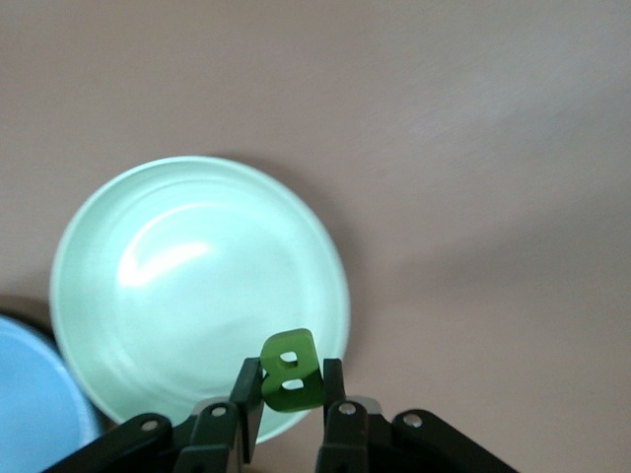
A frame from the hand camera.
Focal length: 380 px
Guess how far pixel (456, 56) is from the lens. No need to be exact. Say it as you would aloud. Ten inches
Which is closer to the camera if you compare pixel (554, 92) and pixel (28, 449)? Pixel (554, 92)
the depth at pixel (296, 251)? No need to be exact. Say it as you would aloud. Ten inches
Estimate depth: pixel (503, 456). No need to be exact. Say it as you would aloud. Eleven inches
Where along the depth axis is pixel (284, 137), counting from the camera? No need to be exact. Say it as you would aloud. Ten inches
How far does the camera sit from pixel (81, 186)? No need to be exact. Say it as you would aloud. Eleven inches
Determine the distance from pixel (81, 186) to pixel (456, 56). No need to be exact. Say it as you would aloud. Eleven inches
